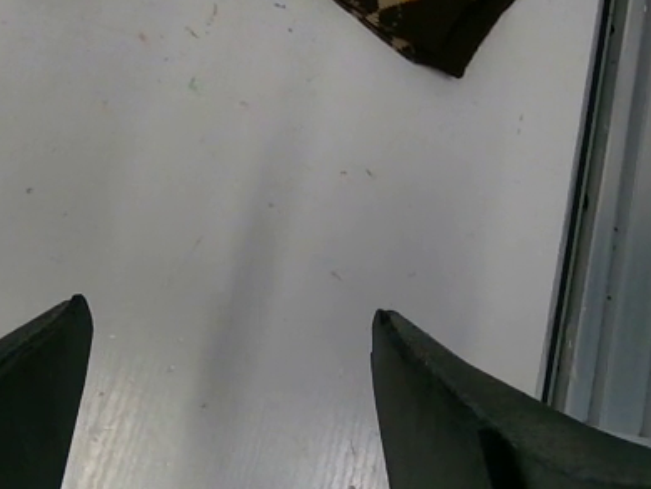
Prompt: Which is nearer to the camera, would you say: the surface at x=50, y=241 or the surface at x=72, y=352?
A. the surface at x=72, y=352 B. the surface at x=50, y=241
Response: A.

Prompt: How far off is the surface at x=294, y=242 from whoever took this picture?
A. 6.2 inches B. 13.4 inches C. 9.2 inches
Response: B.

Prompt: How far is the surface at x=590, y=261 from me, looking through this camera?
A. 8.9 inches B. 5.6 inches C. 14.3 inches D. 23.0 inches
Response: C.

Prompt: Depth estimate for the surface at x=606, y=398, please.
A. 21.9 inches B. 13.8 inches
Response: B.

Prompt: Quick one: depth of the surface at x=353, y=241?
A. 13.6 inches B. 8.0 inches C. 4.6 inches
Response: A.

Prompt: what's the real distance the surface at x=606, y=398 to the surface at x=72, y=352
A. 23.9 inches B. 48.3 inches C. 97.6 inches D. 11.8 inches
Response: D.

